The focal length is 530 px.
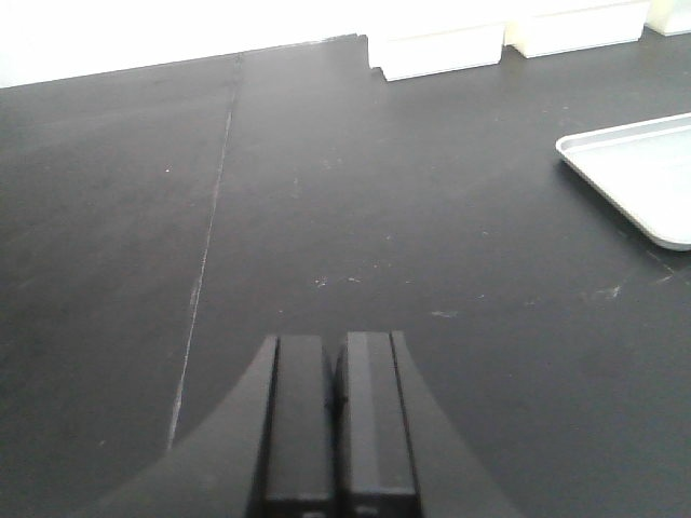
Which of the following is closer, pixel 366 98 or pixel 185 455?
pixel 185 455

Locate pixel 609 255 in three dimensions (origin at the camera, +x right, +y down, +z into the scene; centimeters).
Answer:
(16.2, 1.1, 31.3)

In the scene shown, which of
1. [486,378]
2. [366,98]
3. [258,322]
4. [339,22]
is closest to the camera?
[486,378]

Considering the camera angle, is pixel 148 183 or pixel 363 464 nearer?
pixel 363 464

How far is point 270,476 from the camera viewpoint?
0.08 meters

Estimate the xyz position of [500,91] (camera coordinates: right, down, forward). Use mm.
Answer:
(165, -143, 524)

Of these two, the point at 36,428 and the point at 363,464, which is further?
the point at 36,428

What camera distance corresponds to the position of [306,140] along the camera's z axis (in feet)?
1.62

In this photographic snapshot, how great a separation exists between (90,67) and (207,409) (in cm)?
65.2

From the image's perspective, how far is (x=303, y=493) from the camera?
0.240 feet

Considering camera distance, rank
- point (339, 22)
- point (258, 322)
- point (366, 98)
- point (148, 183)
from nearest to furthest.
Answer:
point (258, 322)
point (148, 183)
point (366, 98)
point (339, 22)

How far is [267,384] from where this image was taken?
3.60 inches

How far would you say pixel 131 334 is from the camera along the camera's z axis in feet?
1.02

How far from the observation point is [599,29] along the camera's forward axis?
22.40 inches

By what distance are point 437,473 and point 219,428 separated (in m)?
0.03

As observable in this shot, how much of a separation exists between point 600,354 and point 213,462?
0.24 metres

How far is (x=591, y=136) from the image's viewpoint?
1.341 ft

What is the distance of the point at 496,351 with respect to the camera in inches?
10.48

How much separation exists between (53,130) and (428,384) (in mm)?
533

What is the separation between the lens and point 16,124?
0.62m

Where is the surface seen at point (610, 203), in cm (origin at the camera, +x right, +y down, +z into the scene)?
(18.2, -2.2, 34.9)

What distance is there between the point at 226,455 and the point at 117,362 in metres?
0.25

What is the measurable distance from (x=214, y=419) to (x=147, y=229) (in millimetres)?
344
